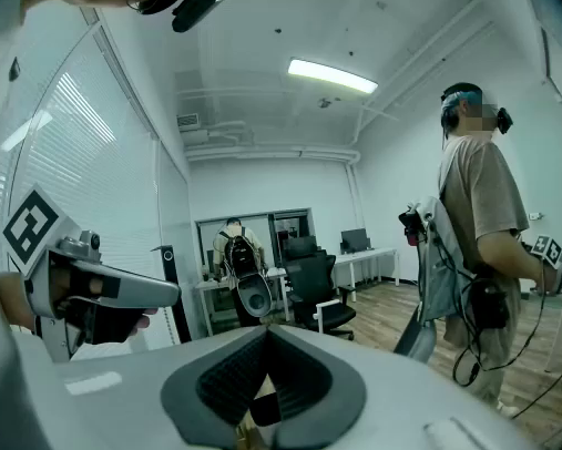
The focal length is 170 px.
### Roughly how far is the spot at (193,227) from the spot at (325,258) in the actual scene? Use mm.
Close to 2188 mm.

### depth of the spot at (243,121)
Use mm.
2737 mm, roughly.

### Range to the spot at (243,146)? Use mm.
About 2890 mm from the camera.

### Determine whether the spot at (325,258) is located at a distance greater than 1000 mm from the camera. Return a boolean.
true

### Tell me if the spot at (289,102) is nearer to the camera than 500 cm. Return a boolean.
true

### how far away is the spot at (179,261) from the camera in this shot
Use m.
The depth is 1.677 m.

